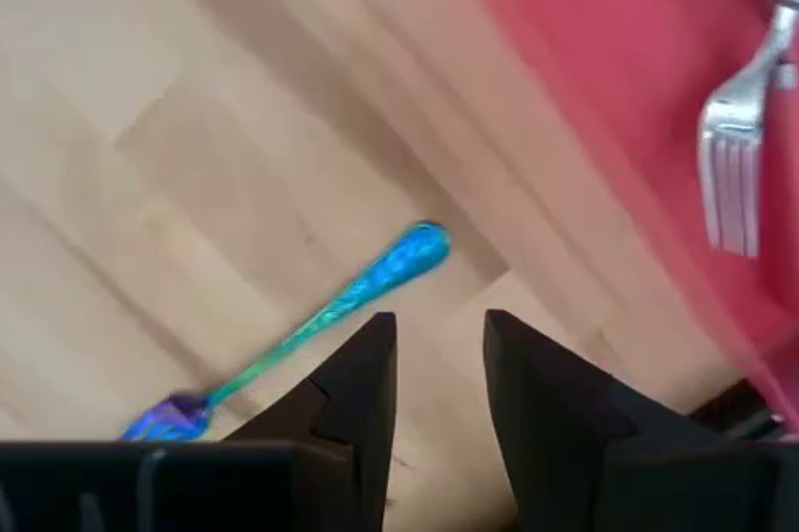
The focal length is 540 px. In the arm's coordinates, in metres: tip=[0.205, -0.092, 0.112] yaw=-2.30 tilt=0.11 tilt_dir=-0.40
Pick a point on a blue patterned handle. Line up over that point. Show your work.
Blue patterned handle: pixel (416, 253)
Spot straight below the gripper: (430, 212)
Gap right in the picture ≈ -0.006 m
Gap up in the picture ≈ -0.017 m
Picture right, in the arm's axes = (cos(yaw), sin(yaw)) = (cos(-2.30), sin(-2.30)) = (-0.666, -0.746)
Picture up, in the arm's axes = (-sin(yaw), cos(yaw)) = (0.746, -0.666)
Move = gap right · picture right + gap up · picture up = -0.006 · (-0.666, -0.746) + (-0.017) · (0.746, -0.666) = (-0.009, 0.016) m
Goal = tip + move = (0.205, -0.092) + (-0.009, 0.016) = (0.196, -0.076) m
Length of the move = √((-0.009)² + 0.016²) = 0.018 m
Already lined up (within 0.02 m)? 0.018 < 0.02, so yes
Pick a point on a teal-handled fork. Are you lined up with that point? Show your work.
Teal-handled fork: pixel (175, 419)
Spot straight below the gripper: (430, 212)
Gap right in the picture ≈ -0.119 m
Gap up in the picture ≈ -0.100 m
Picture right, in the arm's axes = (cos(yaw), sin(yaw)) = (cos(-2.30), sin(-2.30)) = (-0.666, -0.746)
Picture up, in the arm's axes = (-sin(yaw), cos(yaw)) = (0.746, -0.666)
Move = gap right · picture right + gap up · picture up = -0.119 · (-0.666, -0.746) + (-0.100) · (0.746, -0.666) = (0.005, 0.155) m
Goal = tip + move = (0.205, -0.092) + (0.005, 0.155) = (0.210, 0.063) m
Length of the move = √(0.005² + 0.155²) = 0.155 m
Lined up (within 0.02 m)? 0.155 ≥ 0.02, so no
